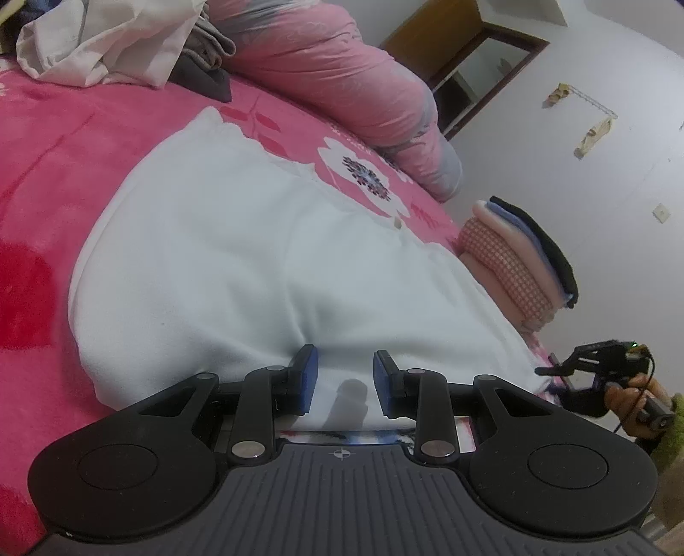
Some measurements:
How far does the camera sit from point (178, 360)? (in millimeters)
Estimated at 93 millimeters.

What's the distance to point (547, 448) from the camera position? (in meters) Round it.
Roughly 0.05 meters.

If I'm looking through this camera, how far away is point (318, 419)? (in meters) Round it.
Somewhere near 0.13 meters.

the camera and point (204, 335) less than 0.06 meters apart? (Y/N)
N

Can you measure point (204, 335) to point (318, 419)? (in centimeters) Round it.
Estimated: 6 centimeters.

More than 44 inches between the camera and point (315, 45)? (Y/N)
N

